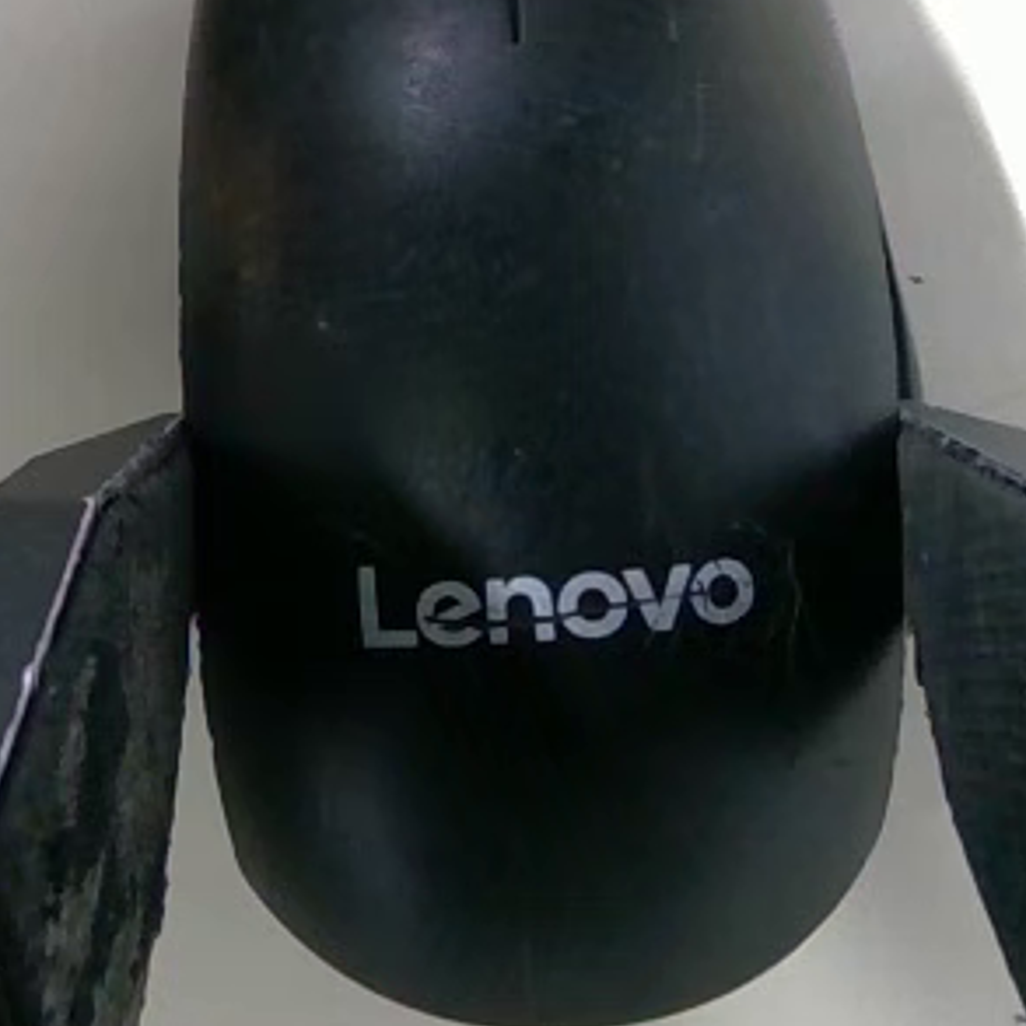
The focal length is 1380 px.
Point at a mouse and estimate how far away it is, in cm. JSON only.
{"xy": [548, 334], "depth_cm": 8.9}
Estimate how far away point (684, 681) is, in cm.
8.6
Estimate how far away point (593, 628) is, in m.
0.085
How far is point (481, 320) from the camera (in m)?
0.090
